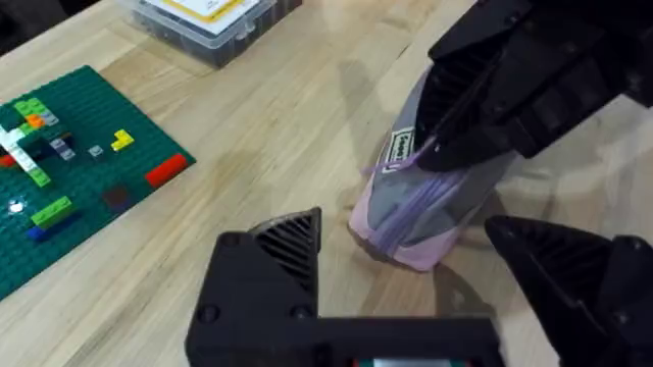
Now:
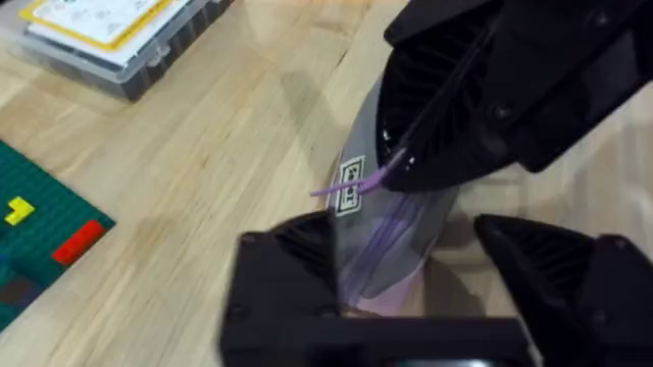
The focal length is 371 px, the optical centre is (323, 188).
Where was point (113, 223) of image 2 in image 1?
[194, 161]
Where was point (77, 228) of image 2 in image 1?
[165, 160]
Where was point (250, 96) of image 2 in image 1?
[318, 74]
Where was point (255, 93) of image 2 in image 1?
[322, 72]
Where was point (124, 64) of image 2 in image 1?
[218, 34]
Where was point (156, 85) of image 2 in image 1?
[239, 57]
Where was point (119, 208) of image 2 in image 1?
[200, 150]
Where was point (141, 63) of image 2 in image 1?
[230, 35]
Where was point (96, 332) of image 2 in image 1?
[172, 243]
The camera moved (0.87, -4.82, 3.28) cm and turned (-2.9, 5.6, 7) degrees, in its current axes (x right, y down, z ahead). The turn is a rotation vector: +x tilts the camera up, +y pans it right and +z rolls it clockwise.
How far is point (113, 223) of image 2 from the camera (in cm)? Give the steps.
In image 1: (194, 161)
Lens distortion: small
Corrected for the turn = (194, 161) rotated by (2.9, -5.6, -7) degrees = (148, 160)
Parallax in y = 160 - 223 = -63 px
Pixels from centre = 160 - 188 = -28 px
Depth = (focal length * move down - pixels from centre * move ahead) / parallax = (371 * (-4.82) - (-28) * 3.28) / (-63) = (-1788.22 - (-91.84)) / (-63) = -1696.38 / (-63) = 26.9 cm
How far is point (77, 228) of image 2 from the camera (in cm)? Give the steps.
In image 1: (165, 160)
Lens distortion: small
Corrected for the turn = (165, 160) rotated by (2.9, -5.6, -7) degrees = (116, 162)
Parallax in y = 162 - 228 = -66 px
Pixels from centre = 162 - 188 = -26 px
Depth = (focal length * move down - pixels from centre * move ahead) / parallax = (371 * (-4.82) - (-26) * 3.28) / (-66) = (-1788.22 - (-85.28)) / (-66) = -1702.94 / (-66) = 25.8 cm
